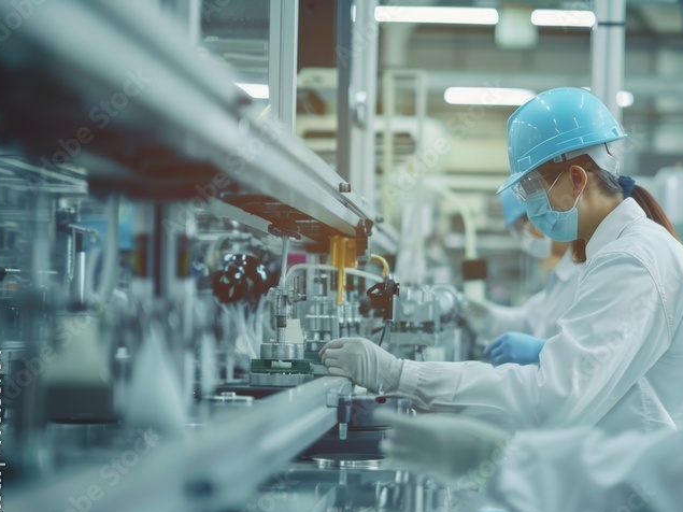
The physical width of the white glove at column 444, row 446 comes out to 0.08 m.
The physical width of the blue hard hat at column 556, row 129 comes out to 0.21 m.
